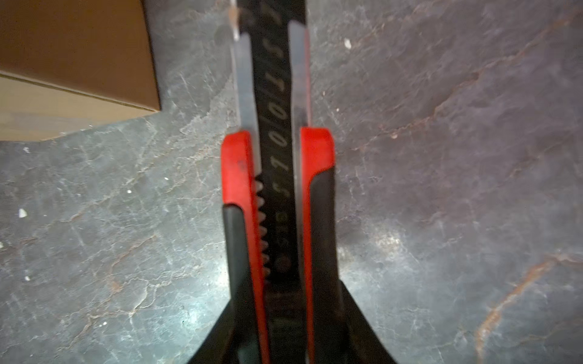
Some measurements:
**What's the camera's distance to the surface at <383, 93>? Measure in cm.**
13.5 cm, roughly.

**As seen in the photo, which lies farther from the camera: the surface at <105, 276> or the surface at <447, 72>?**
the surface at <105, 276>

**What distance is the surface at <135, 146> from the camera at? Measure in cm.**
Somewhere near 17.1 cm.

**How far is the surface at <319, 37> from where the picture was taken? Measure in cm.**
I'd estimate 13.8 cm.

